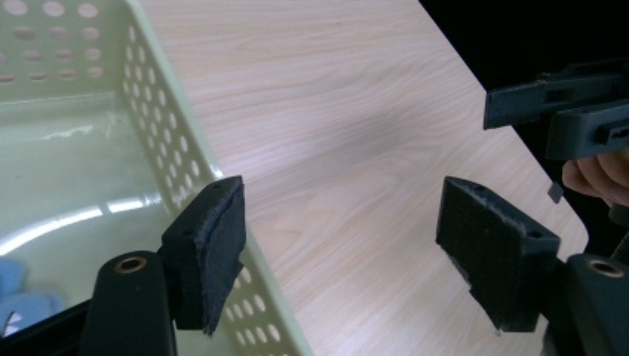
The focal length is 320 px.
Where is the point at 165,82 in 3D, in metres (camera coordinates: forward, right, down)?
(0.167, -0.078, -0.050)

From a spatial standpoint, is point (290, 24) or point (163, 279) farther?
point (290, 24)

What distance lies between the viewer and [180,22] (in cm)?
29.3

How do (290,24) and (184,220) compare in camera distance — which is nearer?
(184,220)

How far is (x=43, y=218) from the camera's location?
18.3cm

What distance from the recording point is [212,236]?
0.07 metres

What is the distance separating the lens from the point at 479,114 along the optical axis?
493mm

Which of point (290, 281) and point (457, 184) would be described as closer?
point (457, 184)

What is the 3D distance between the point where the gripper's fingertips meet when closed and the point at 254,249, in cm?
5.9

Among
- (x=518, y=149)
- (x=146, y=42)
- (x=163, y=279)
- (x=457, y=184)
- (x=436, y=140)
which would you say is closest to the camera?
(x=163, y=279)

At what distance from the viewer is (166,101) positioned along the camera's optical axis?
0.17 metres

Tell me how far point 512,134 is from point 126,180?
1.784 feet

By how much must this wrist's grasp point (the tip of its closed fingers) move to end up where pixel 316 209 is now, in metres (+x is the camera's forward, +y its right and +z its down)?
(0.163, -0.008, 0.020)

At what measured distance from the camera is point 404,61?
1.487ft

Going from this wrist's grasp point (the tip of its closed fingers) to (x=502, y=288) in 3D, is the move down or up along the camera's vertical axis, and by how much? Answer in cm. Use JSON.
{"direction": "down", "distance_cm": 1.7}

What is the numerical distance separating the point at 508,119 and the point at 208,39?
260 millimetres

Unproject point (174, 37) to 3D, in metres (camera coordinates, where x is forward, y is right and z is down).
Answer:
(0.283, -0.124, -0.124)

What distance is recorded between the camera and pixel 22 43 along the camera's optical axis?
0.17 m

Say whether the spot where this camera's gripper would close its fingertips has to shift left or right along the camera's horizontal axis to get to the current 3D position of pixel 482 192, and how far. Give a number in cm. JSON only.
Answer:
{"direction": "right", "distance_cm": 3.5}

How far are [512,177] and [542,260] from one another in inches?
18.01

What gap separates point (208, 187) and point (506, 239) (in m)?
0.08

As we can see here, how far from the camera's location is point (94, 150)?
0.21 metres

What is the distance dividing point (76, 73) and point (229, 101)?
0.11 metres

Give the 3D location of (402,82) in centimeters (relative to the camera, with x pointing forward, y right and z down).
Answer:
(42.9, 11.7, -12.8)

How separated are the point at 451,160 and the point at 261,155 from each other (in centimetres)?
25.2

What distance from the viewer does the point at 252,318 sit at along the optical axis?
165 mm

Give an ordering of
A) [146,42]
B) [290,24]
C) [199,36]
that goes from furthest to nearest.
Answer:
[290,24], [199,36], [146,42]
